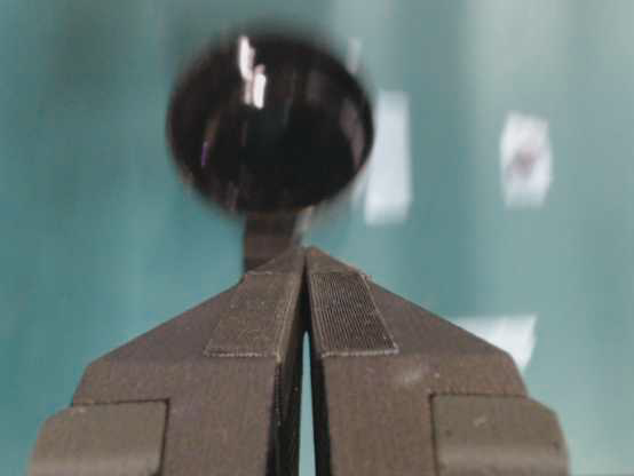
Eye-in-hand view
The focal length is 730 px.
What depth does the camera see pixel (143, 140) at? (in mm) 339
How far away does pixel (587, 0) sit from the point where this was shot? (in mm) 331
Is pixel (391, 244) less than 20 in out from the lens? Yes.
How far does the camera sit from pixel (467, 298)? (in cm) 32.2
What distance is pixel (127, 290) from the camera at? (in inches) 13.1
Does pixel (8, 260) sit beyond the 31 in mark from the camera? No.
